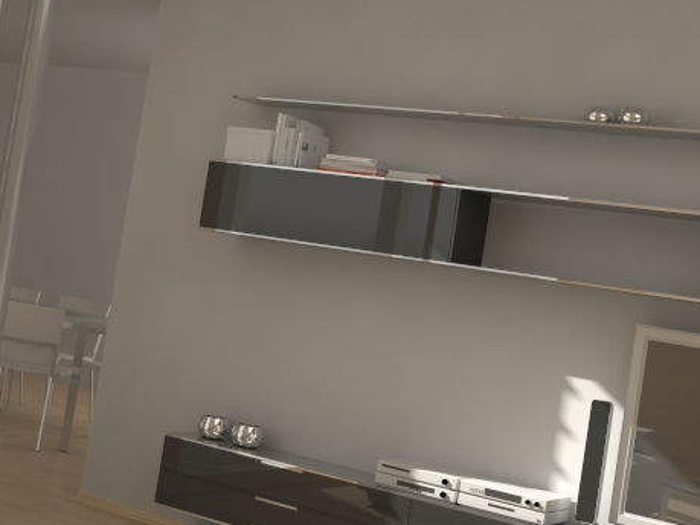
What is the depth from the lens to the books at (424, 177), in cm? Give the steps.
Edges: (385, 175), (454, 180)
Physical size across the line of sight ≈ 27.8 cm
Size in pixels = √((454 − 385)² + (180 − 175)²) = 69 px
Focal length ≈ 1350 px
Depth = focal length × physical size ÷ size in pixels = 1350 × 27.8 ÷ 69 = 543.9 cm
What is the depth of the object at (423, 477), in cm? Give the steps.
Edges: (377, 460), (483, 479)
Physical size across the line of sight ≈ 41.9 cm
Size in pixels = √((483 − 377)² + (479 − 460)²) = 108 px
Depth = focal length × physical size ÷ size in pixels = 1350 × 41.9 ÷ 108 = 523.8 cm
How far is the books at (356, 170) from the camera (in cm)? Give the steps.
Edges: (319, 165), (388, 171)
Physical size across the line of sight ≈ 28.9 cm
Size in pixels = √((388 − 319)² + (171 − 165)²) = 69 px
Depth = focal length × physical size ÷ size in pixels = 1350 × 28.9 ÷ 69 = 565.4 cm
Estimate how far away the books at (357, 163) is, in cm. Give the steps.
Edges: (320, 161), (388, 169)
Physical size across the line of sight ≈ 28.4 cm
Size in pixels = √((388 − 320)² + (169 − 161)²) = 68 px
Depth = focal length × physical size ÷ size in pixels = 1350 × 28.4 ÷ 68 = 563.8 cm
